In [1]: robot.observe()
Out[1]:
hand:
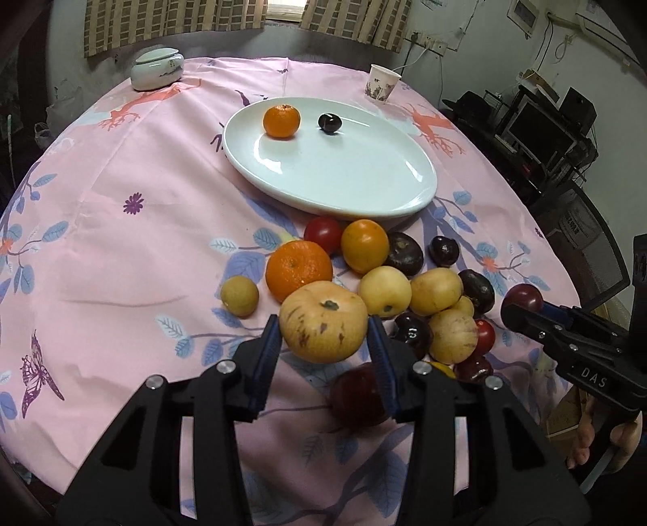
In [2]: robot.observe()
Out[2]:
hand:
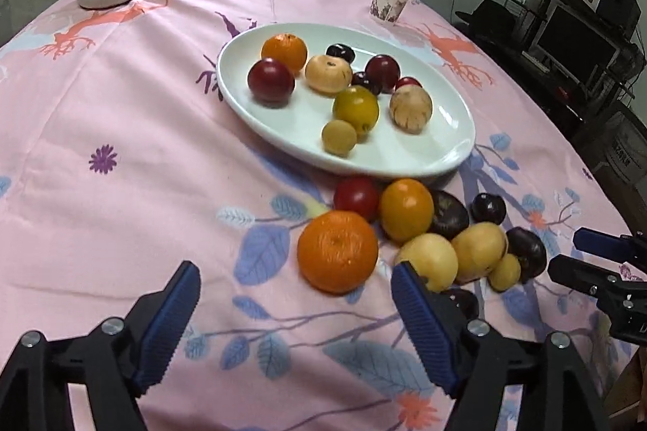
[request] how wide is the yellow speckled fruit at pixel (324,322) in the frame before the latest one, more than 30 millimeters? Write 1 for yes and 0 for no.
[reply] 1
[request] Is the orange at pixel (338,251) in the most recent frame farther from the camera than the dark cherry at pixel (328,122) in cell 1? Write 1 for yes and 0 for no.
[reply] 0
